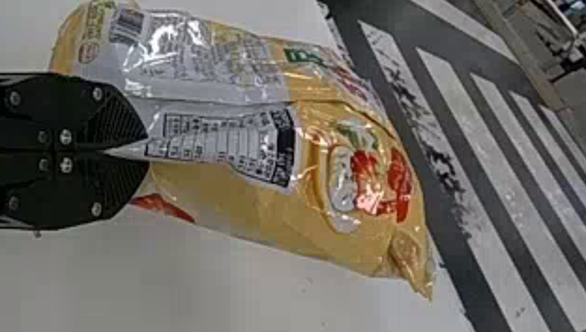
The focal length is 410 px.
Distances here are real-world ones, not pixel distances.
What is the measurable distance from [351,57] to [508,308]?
1.594 meters

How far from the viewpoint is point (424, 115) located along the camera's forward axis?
8.844ft

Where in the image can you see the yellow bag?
(246, 207)

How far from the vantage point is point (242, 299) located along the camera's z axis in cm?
31.0

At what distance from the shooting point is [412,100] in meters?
2.729

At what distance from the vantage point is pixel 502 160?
10.499 feet

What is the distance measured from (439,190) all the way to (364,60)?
3.004ft

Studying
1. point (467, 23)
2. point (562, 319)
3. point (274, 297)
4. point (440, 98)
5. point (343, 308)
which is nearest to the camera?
point (274, 297)

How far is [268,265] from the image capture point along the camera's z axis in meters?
0.342

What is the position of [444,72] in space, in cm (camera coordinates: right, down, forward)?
(128.0, -79.7, 346.9)

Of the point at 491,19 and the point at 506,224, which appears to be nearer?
the point at 506,224

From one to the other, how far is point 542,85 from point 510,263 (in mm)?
4146

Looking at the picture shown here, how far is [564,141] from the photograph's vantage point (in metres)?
4.910

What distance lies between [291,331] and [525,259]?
2.637 meters

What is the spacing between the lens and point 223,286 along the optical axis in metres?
0.305

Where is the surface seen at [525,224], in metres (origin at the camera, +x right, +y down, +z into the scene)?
(1.559, 0.389, 2.817)

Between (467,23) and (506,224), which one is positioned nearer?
(506,224)

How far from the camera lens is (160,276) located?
27.7 cm
